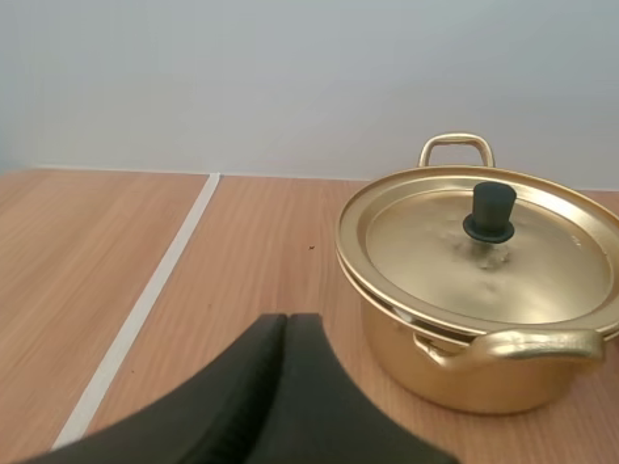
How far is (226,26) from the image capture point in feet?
1.424

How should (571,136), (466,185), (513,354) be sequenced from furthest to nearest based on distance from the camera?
1. (571,136)
2. (466,185)
3. (513,354)

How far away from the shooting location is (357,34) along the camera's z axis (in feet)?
1.392

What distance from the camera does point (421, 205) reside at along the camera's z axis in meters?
0.321

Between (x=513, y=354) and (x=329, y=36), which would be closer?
(x=513, y=354)

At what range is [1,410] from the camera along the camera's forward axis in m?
0.281

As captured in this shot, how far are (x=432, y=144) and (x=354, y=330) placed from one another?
0.471 feet

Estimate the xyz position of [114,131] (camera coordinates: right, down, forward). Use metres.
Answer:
(-0.187, -0.097, 0.503)

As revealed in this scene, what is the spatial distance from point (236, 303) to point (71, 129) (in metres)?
0.280

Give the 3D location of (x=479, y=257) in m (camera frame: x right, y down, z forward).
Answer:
(0.088, 0.013, 0.259)

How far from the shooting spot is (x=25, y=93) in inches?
19.30

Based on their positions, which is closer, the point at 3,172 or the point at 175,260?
the point at 175,260

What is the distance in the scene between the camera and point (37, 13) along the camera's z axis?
1.464 ft

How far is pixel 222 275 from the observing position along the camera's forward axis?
0.378 metres

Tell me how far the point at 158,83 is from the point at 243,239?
0.172 m

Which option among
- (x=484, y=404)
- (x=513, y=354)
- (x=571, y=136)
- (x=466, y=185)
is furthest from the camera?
(x=571, y=136)

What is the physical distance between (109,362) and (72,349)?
2.7 centimetres

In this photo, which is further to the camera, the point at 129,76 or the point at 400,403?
the point at 129,76

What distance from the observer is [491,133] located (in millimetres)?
459

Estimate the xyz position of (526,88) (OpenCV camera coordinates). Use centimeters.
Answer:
(19.1, -12.7, 43.2)

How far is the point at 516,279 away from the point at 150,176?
381mm

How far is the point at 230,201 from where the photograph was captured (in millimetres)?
471

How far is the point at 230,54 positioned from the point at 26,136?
22.7 centimetres
